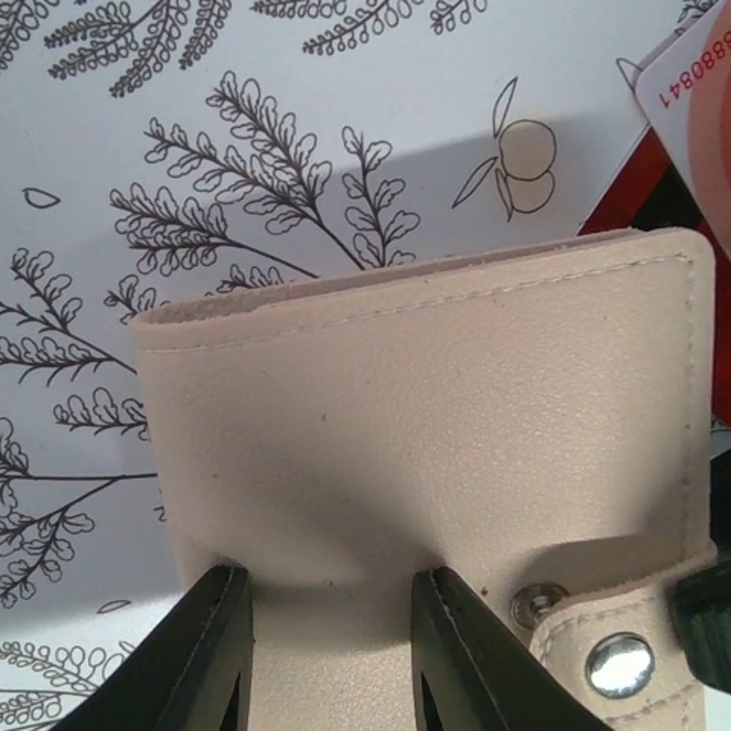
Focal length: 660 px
Query: How far in front of the tool tip does the red card seen at (648, 201) sit along the tool axis, ignoring sideways offset? I need it in millimeters. Tell me briefly.
Result: Around 33 millimetres to go.
Query: Calculate the gripper-frame translation, excluding approach, that aligns the gripper with the red card seen at (648, 201). I need it in millimeters. Tell me briefly.
Result: Roughly 49 millimetres right and 51 millimetres up.
